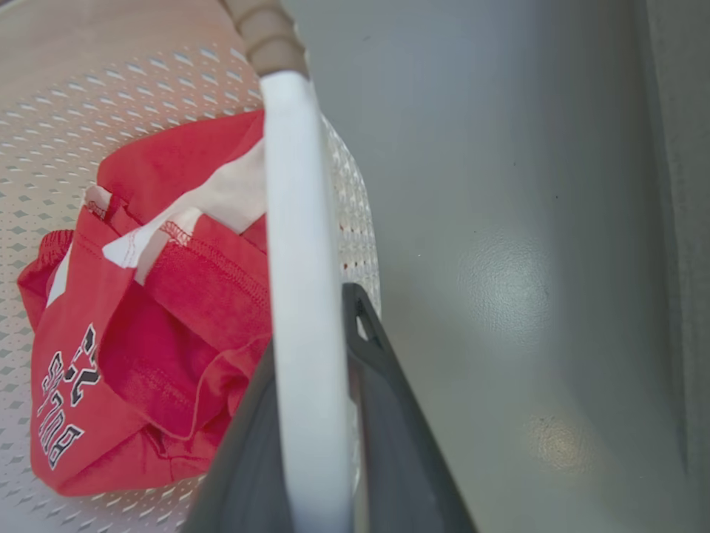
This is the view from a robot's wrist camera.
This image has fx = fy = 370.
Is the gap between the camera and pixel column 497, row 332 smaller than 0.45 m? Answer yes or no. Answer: Yes
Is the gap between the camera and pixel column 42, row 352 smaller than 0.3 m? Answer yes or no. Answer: Yes
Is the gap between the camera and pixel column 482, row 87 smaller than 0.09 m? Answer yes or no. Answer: No
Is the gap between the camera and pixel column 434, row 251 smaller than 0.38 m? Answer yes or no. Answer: Yes
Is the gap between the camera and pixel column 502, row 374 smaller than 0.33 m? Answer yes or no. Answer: Yes
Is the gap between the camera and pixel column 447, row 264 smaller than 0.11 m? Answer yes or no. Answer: No
